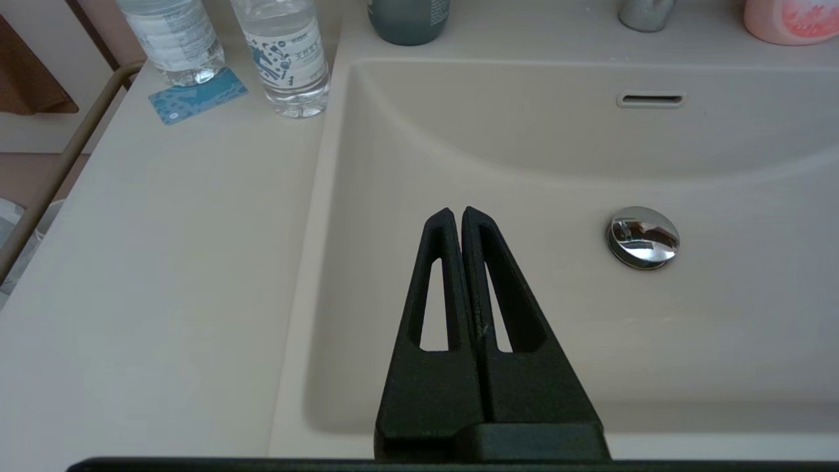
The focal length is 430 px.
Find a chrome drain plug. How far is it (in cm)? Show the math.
Position in the image: (642, 235)
Edge pixels: (611, 223), (675, 254)
Size in the image = sqrt((675 - 611)^2 + (254 - 223)^2) = 71 px
Physical size: about 6.6 cm
Depth = focal length * physical size / size in the image = 430 * 6.6 / 71 = 40.0 cm
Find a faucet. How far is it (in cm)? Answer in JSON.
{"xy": [645, 23], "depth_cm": 41.4}
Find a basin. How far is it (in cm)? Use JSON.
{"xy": [697, 339], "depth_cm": 36.9}
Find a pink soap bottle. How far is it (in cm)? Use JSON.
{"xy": [788, 21], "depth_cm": 38.3}
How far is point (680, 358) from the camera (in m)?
0.360
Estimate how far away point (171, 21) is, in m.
0.390
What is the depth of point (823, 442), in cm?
21.4
